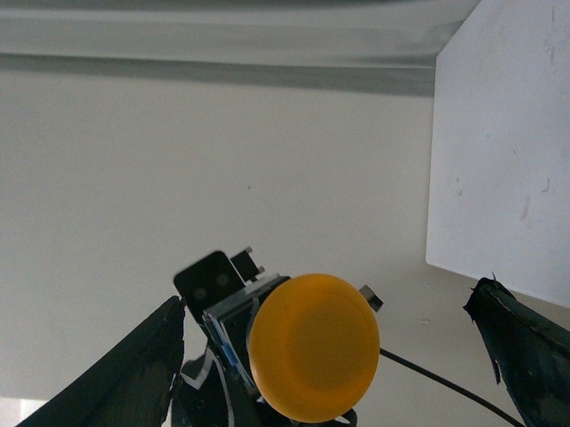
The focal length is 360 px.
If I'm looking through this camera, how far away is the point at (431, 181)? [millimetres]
803 millimeters
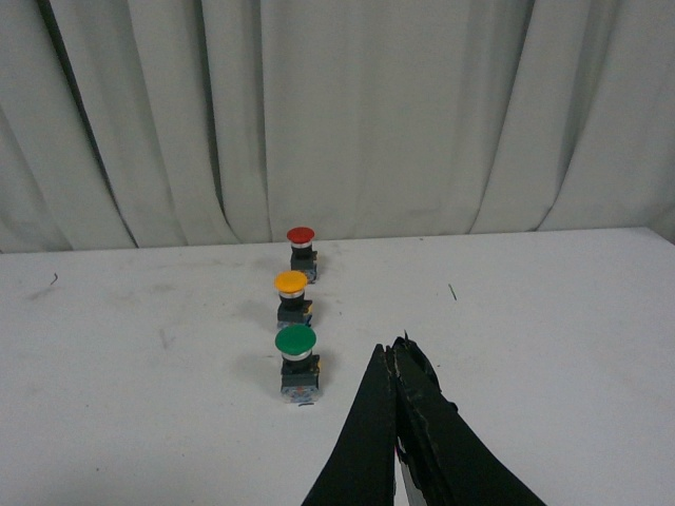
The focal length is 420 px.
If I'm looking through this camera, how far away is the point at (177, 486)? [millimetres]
349 millimeters
